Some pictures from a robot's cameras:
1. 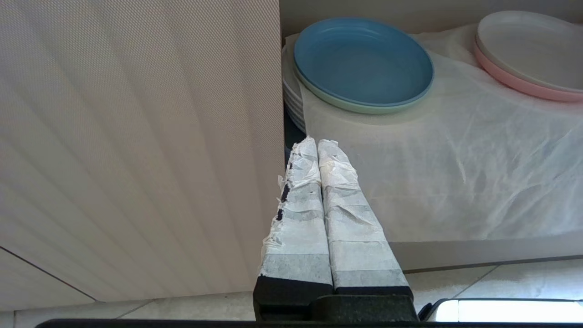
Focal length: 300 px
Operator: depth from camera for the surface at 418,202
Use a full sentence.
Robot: The surface at 418,202 appears at a camera distance of 41.1 centimeters.
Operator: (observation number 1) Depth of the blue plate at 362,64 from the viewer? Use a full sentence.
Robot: Along the camera's viewing axis, the blue plate at 362,64 is 42.6 centimeters out.
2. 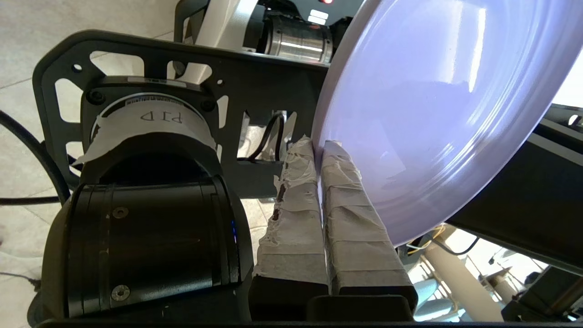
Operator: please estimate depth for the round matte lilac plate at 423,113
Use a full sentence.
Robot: From the viewpoint of this photo, the round matte lilac plate at 423,113 is 18.9 centimeters away.
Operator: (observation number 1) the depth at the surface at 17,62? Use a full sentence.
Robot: Relative to the camera, the surface at 17,62 sits at a depth of 21.2 centimeters.
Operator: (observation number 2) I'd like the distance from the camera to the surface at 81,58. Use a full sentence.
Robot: The surface at 81,58 appears at a camera distance of 20.7 centimeters.
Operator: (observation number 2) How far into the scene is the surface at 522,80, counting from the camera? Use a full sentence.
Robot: Seen from the camera, the surface at 522,80 lies at a depth of 19.2 centimeters.
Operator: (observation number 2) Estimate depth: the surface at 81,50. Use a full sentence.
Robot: The estimated depth of the surface at 81,50 from the camera is 20.4 centimeters.
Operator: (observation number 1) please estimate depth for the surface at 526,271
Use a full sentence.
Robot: The surface at 526,271 lies at roughly 69.1 centimeters from the camera.
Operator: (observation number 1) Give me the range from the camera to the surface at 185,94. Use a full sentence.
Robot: The camera sees the surface at 185,94 at a depth of 24.5 centimeters.
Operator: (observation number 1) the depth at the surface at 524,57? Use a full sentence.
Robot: The surface at 524,57 lies at roughly 44.7 centimeters from the camera.
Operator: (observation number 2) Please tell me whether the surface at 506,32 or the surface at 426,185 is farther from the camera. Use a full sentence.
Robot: Comparing how far the surface at 506,32 and the surface at 426,185 are from the camera, the farther is the surface at 426,185.
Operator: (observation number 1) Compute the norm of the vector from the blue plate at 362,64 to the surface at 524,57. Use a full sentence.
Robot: Measured in 3D, the distance from the blue plate at 362,64 to the surface at 524,57 is 25.5 centimeters.
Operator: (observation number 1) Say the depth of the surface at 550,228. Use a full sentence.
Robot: The camera is separated from the surface at 550,228 by 47.9 centimeters.
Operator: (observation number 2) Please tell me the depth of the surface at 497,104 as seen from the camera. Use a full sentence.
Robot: From the lens, the surface at 497,104 is about 20.3 centimeters away.
